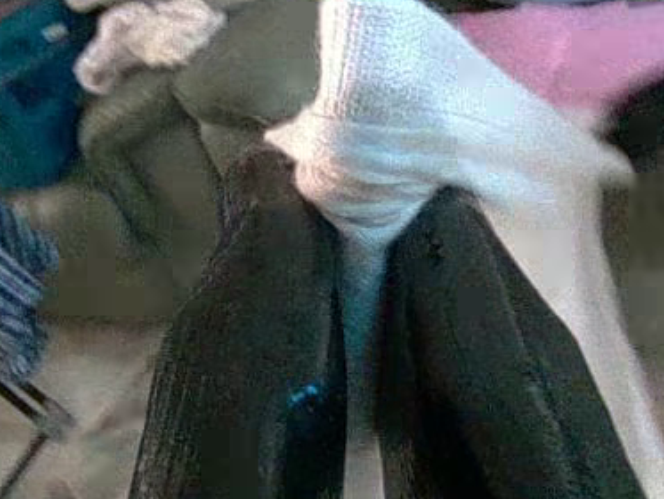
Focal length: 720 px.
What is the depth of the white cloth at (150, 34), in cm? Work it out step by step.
Real span ~ 22.5 cm
Edge pixels: (74, 63), (214, 10)
Span in pixels = sqrt((214 - 74)**2 + (63 - 10)**2) = 150 px
Distance = focal length * real span / span in pixels = 720 * 22.5 / 150 = 108.0 cm
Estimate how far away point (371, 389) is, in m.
0.077
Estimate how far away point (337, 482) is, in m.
0.065
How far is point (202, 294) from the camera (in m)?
0.067
